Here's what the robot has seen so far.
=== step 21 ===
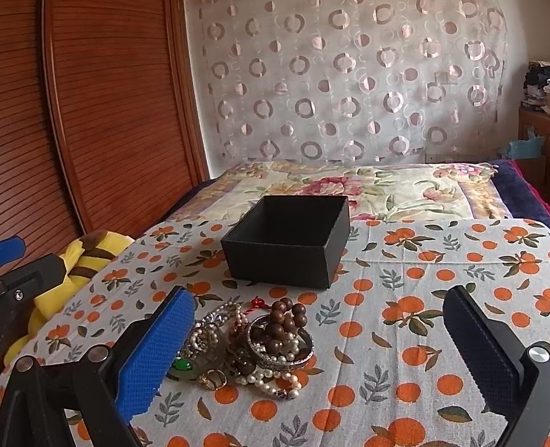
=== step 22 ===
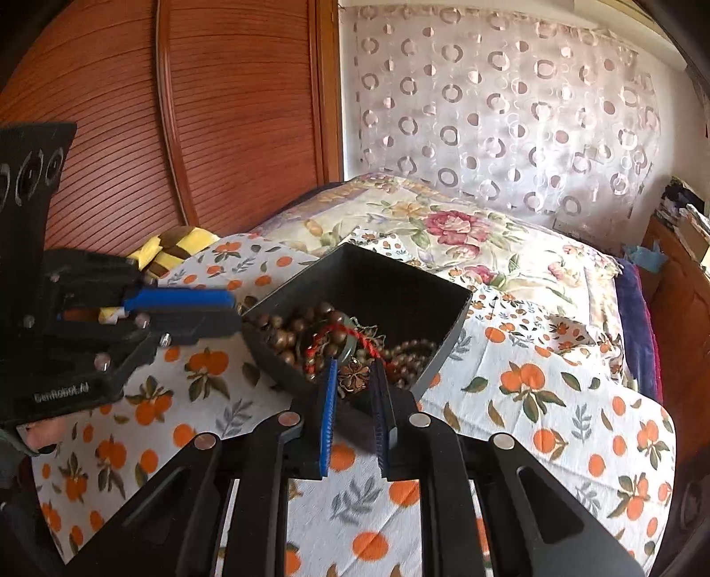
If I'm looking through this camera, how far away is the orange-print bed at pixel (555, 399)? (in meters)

roughly 0.171 m

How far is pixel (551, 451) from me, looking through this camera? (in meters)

roughly 0.140 m

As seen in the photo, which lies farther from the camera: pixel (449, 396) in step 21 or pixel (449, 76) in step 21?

pixel (449, 76) in step 21

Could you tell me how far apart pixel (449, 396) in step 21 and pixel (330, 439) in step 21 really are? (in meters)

roughly 0.096 m

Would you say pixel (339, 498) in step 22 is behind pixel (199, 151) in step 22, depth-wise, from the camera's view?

no

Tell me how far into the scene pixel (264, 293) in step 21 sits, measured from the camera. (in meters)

roughly 0.343 m

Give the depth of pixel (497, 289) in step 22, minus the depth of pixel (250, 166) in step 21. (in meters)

-0.938 m

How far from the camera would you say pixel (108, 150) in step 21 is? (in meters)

roughly 0.980 m

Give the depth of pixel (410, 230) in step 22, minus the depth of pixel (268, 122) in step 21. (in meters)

-1.288 m

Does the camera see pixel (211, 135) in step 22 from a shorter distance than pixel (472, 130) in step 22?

yes

